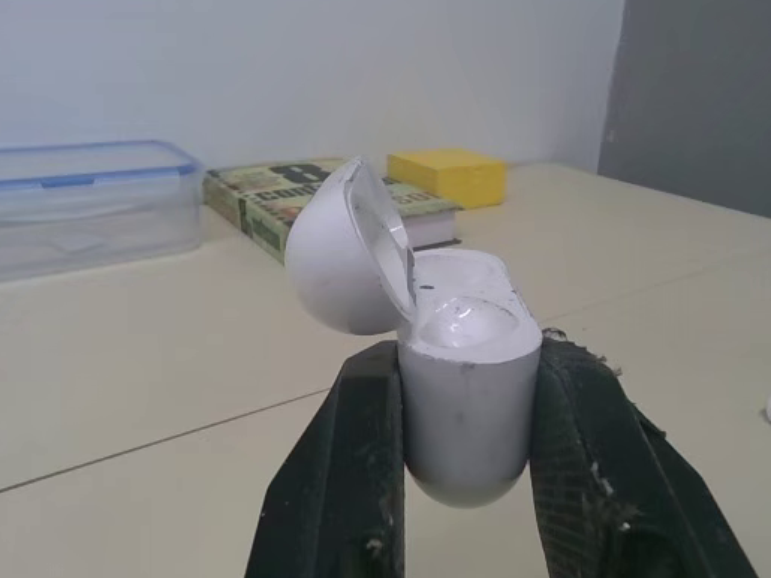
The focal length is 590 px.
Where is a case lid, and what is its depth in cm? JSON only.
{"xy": [349, 261], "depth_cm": 7.7}
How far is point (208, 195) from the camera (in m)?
0.607
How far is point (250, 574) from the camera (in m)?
0.058
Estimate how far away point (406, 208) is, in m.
0.514
